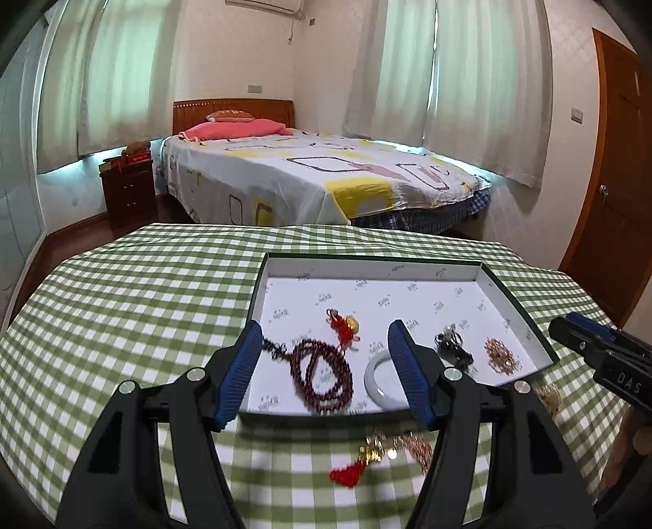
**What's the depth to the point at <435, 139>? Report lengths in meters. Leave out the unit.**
1.524

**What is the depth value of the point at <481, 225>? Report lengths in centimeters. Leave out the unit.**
153.7

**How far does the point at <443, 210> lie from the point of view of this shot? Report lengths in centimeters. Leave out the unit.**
95.8

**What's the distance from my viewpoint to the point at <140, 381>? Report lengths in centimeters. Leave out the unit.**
16.7

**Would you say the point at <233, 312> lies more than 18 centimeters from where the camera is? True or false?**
True.

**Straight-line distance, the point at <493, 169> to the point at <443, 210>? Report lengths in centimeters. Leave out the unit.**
79.5

